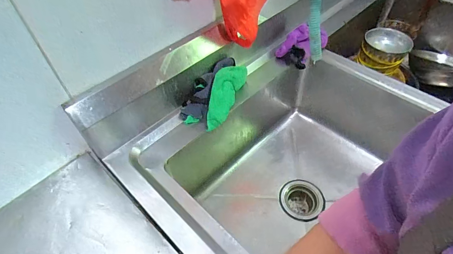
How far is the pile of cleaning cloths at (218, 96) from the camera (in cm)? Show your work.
Opposite edges: (246, 68), (206, 127)
Real size ≈ 16.6 cm
Size in pixels = √((246 − 206)² + (127 − 68)²) = 71 px
Focal length ≈ 280 px
Distance from the camera = focal length × real size ÷ size in pixels = 280 × 16.6 ÷ 71 = 65.5 cm
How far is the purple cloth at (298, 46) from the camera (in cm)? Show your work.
Opposite edges: (321, 28), (287, 65)
Real size ≈ 13.3 cm
Size in pixels = √((321 − 287)² + (65 − 28)²) = 50 px
Distance from the camera = focal length × real size ÷ size in pixels = 280 × 13.3 ÷ 50 = 74.5 cm
